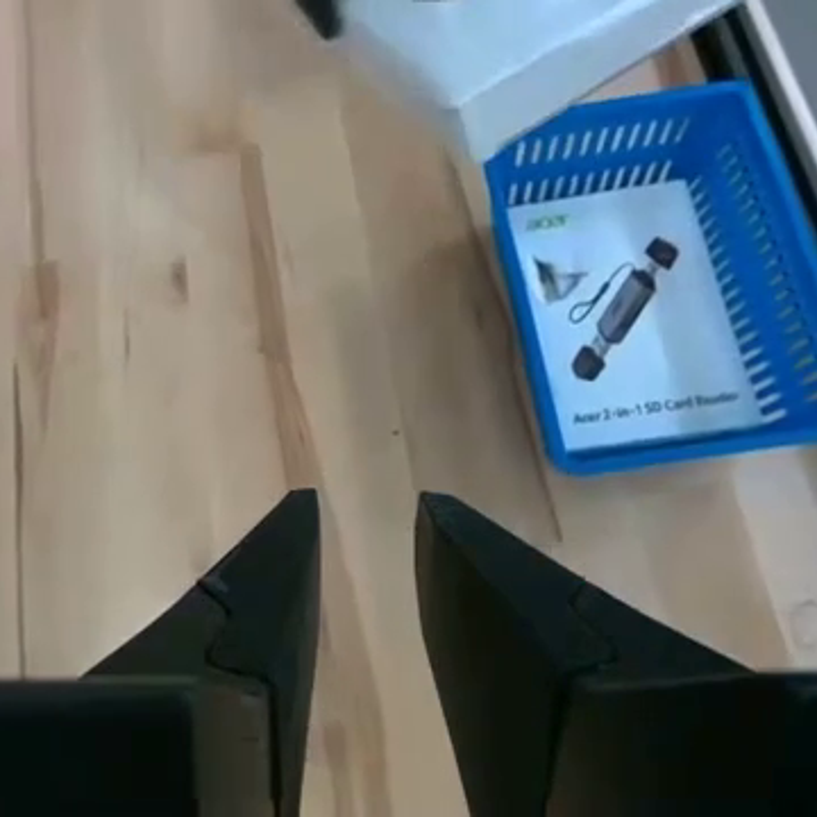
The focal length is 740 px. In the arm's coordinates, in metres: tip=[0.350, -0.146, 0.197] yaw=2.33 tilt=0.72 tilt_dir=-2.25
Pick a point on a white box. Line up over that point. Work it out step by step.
White box: pixel (486, 60)
Going straight down, the gripper lands at: (393, 626)
Gap right in the picture: about 0.023 m
Gap up in the picture: about 0.090 m
Picture right, in the arm's axes = (cos(yaw), sin(yaw)) = (cos(2.33), sin(2.33)) = (-0.688, 0.725)
Picture up, in the arm's axes = (-sin(yaw), cos(yaw)) = (-0.725, -0.688)
Move = gap right * picture right + gap up * picture up = 0.023 * (-0.688, 0.725) + 0.090 * (-0.725, -0.688) = (-0.081, -0.045) m
Target = tip + move = (0.350, -0.146) + (-0.081, -0.045) = (0.269, -0.191) m
Length of the move = sqrt((-0.081)^2 + (-0.045)^2) = 0.093 m
Already lined up (within 0.02 m)? 0.093 >= 0.02, so no
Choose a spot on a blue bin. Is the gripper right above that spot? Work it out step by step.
Blue bin: pixel (688, 135)
Going straight down, the gripper lands at: (393, 626)
Gap right in the picture: about 0.134 m
Gap up in the picture: about 0.199 m
Picture right, in the arm's axes = (cos(yaw), sin(yaw)) = (cos(2.33), sin(2.33)) = (-0.688, 0.725)
Picture up, in the arm's axes = (-sin(yaw), cos(yaw)) = (-0.725, -0.688)
Move = gap right * picture right + gap up * picture up = 0.134 * (-0.688, 0.725) + 0.199 * (-0.725, -0.688) = (-0.236, -0.040) m
Target = tip + move = (0.350, -0.146) + (-0.236, -0.040) = (0.114, -0.186) m
Length of the move = sqrt((-0.236)^2 + (-0.040)^2) = 0.239 m
Lined up (within 0.02 m)? 0.239 >= 0.02, so no
